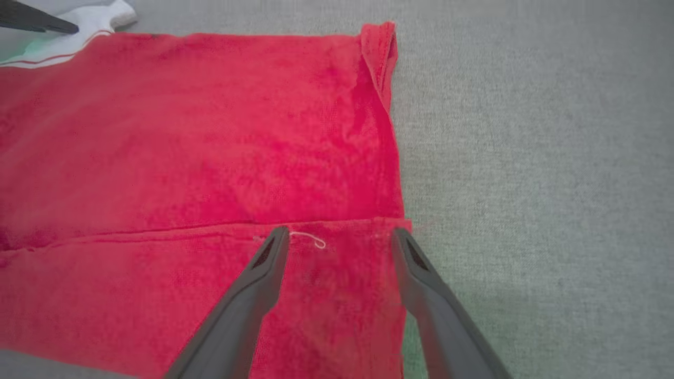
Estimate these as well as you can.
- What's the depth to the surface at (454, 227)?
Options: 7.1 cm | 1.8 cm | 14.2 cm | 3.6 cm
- 14.2 cm
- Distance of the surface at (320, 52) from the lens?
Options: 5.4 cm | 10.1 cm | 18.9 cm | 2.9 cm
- 18.9 cm
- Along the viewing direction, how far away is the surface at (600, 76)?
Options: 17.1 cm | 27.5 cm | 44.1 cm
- 17.1 cm
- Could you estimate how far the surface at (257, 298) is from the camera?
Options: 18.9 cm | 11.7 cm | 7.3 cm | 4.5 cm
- 7.3 cm
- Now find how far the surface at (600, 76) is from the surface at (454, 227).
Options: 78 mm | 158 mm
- 158 mm
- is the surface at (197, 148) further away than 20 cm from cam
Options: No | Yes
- No
